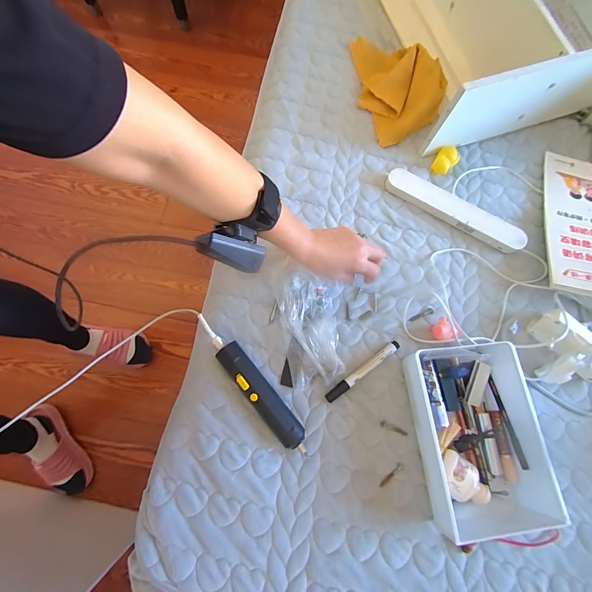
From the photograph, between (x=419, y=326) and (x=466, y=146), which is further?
(x=466, y=146)

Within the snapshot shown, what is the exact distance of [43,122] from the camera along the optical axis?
0.157 meters

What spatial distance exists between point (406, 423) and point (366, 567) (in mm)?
181

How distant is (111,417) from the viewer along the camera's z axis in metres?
0.843

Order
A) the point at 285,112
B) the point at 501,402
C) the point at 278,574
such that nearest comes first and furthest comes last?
the point at 278,574 → the point at 501,402 → the point at 285,112

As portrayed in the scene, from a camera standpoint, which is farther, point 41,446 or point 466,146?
point 41,446

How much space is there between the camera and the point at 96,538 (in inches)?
26.22

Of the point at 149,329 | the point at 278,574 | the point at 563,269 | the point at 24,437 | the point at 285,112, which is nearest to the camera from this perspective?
the point at 278,574

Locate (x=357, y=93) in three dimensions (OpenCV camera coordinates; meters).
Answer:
(0.120, -0.393, 0.583)

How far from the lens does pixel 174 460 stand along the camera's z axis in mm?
400

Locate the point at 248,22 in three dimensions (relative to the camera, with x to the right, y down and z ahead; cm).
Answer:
(-18.2, -105.4, 115.8)

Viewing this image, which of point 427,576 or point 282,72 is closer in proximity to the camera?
point 427,576

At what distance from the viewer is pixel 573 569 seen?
395 mm

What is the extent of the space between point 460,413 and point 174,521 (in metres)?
0.412

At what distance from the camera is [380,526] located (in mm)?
398

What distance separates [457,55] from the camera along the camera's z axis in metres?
0.646

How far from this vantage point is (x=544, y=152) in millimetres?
579

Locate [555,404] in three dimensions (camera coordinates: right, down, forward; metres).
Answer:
(0.398, 0.166, 0.461)

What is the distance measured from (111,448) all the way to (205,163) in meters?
0.896

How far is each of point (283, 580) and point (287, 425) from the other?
0.582 feet

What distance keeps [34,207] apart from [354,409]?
115.1 centimetres

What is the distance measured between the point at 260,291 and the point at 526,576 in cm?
51.9

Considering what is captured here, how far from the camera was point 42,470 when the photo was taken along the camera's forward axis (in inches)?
29.14
